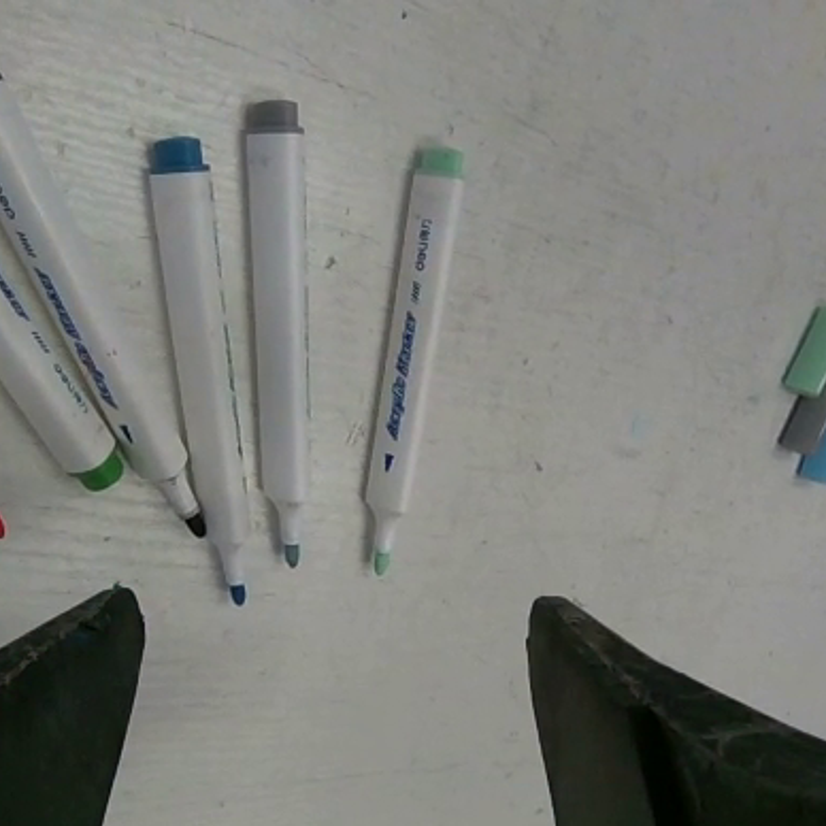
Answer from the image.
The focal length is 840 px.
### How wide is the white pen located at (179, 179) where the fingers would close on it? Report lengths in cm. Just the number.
1.2

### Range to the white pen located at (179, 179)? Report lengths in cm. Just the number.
17.4

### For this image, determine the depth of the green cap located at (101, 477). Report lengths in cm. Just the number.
18.8

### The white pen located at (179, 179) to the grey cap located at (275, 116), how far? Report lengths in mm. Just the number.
27

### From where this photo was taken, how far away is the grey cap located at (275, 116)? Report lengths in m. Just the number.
0.181

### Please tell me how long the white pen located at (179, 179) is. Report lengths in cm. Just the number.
10.4

